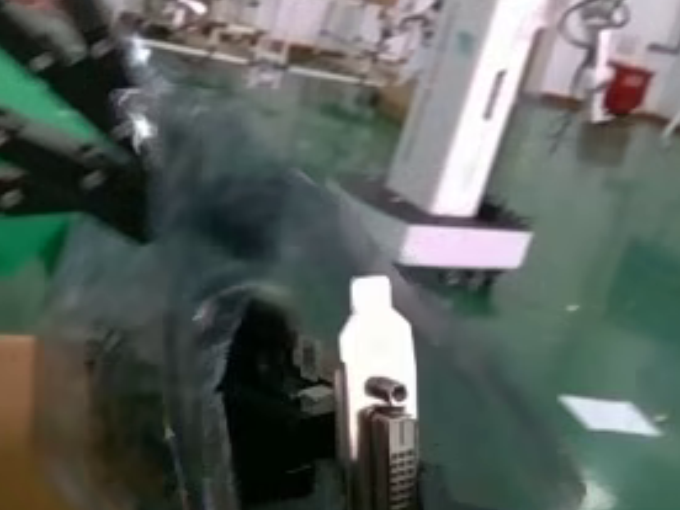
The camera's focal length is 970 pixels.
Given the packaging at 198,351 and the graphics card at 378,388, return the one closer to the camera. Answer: The graphics card
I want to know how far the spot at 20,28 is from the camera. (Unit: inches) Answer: 10 in
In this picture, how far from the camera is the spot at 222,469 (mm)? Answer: 203 mm
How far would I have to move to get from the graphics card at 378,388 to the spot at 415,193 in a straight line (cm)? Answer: 323 cm
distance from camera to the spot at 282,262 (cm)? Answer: 21 cm
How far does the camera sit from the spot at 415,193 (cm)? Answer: 337 cm
